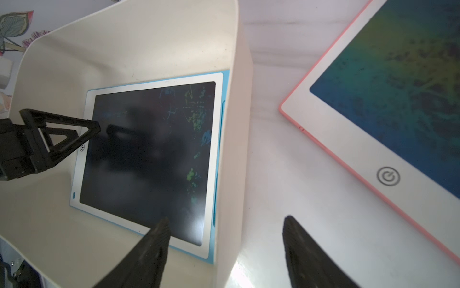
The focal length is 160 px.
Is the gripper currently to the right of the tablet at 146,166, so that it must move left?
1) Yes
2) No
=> 1) Yes
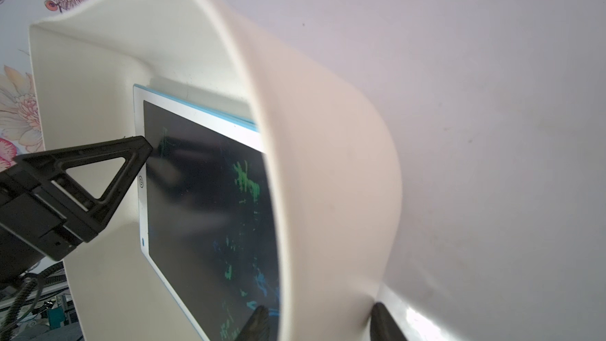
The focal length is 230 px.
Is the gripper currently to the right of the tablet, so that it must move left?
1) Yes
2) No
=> 1) Yes
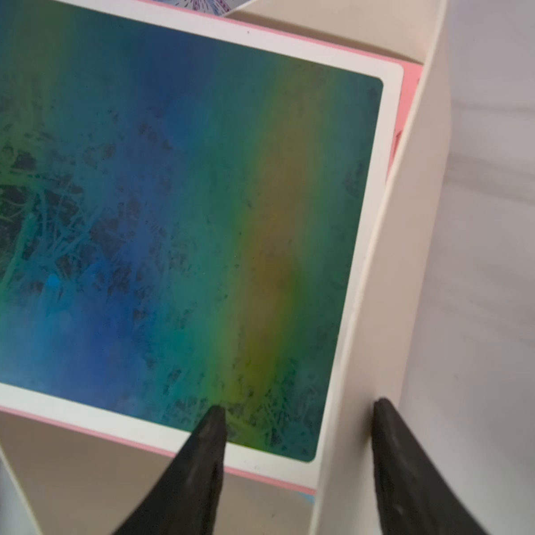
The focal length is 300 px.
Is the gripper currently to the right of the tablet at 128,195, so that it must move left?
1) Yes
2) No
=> 1) Yes
